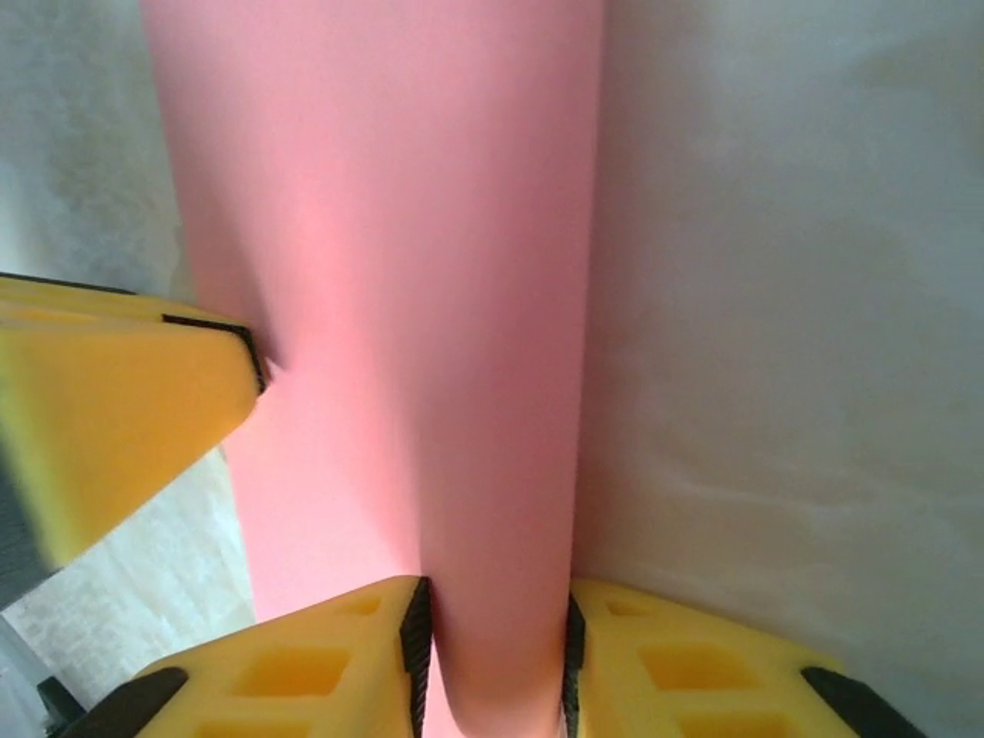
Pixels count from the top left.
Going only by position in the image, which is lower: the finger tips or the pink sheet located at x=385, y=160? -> In the image, the finger tips appear lower than the pink sheet located at x=385, y=160.
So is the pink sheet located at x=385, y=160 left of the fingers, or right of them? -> Compared with the jaws, the pink sheet located at x=385, y=160 is off to the left.
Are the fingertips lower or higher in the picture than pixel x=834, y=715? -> The fingertips are higher in the picture.
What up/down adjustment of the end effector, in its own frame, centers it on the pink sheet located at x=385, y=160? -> The gripper's vertical error to the pink sheet located at x=385, y=160, expressed in its own frame, is 6.3 centimetres up.
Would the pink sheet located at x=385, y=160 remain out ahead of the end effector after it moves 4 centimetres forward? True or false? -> false
